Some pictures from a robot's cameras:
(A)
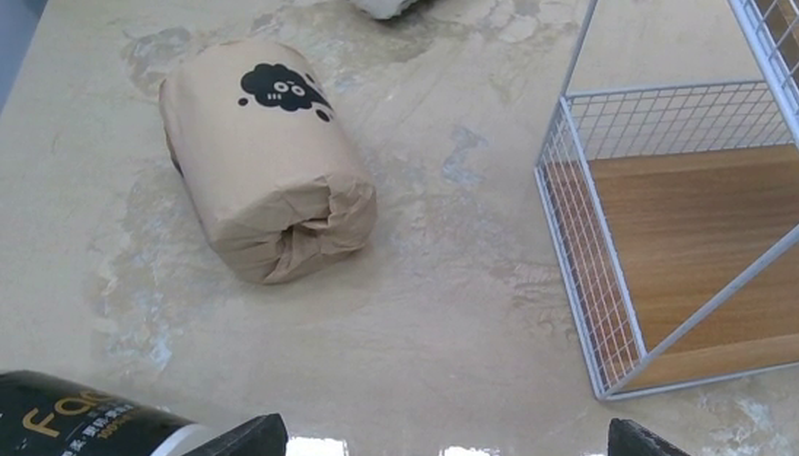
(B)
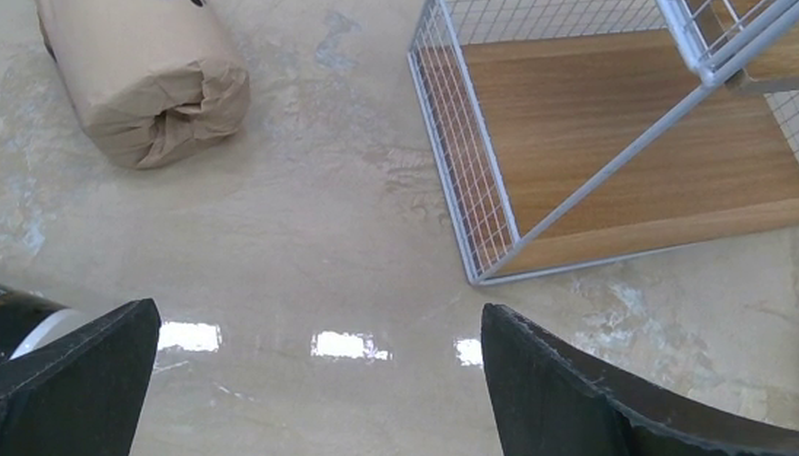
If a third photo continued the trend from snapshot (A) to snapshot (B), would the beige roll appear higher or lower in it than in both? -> higher
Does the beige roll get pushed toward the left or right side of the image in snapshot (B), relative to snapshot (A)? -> left
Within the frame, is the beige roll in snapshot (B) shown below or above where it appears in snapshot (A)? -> above
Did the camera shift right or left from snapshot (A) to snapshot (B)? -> right
